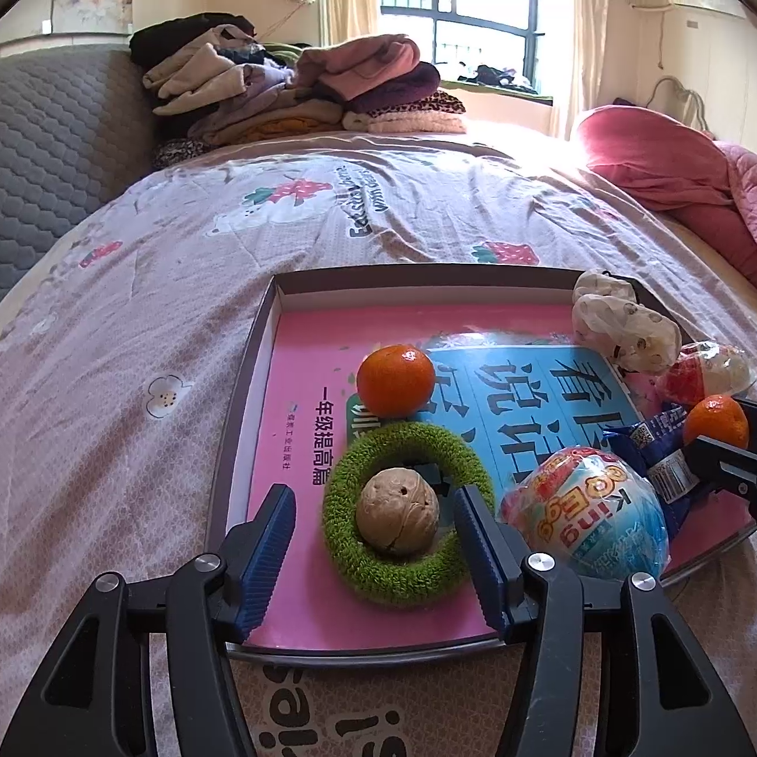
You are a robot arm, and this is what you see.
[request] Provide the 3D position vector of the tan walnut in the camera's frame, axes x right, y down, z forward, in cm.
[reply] (0.7, 4.3, 12.3)
